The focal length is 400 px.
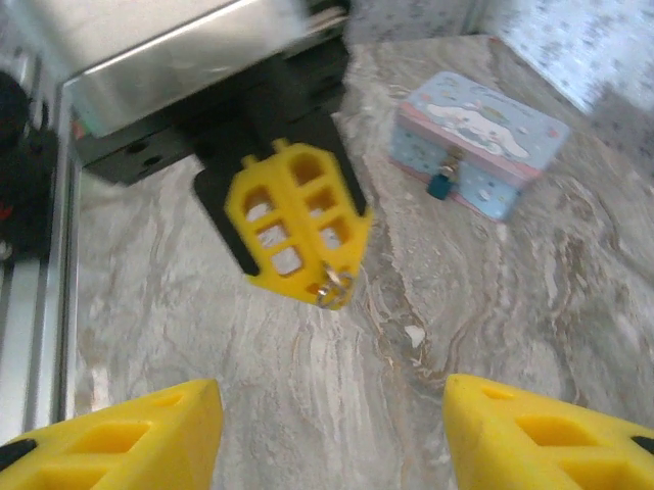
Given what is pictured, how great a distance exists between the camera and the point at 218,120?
4.82 inches

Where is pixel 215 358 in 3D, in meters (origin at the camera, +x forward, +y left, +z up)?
(0.342, 0.098, -0.098)

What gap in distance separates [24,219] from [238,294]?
22.6 centimetres

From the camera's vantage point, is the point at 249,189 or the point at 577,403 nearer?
the point at 249,189

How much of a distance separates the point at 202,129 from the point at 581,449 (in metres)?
0.119

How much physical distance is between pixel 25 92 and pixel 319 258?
0.395 m

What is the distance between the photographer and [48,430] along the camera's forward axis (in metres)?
0.069

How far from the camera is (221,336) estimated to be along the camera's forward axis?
0.355m

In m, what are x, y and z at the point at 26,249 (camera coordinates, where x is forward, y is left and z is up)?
(0.376, 0.289, -0.005)

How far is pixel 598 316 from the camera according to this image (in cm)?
40.1

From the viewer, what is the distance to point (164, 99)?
83mm

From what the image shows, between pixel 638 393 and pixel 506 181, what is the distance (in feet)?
0.756

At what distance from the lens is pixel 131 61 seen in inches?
3.01

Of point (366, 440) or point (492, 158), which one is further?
point (492, 158)

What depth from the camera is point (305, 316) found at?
372mm

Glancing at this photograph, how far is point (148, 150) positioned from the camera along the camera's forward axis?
4.70 inches

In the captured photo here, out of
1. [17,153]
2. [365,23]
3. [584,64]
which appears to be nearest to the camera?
[17,153]

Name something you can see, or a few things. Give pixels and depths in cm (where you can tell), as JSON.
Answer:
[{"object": "light-blue box", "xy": [480, 143], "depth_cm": 43.3}, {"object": "ring", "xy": [334, 285]}, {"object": "small blue padlock", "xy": [441, 185], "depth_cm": 46.6}]
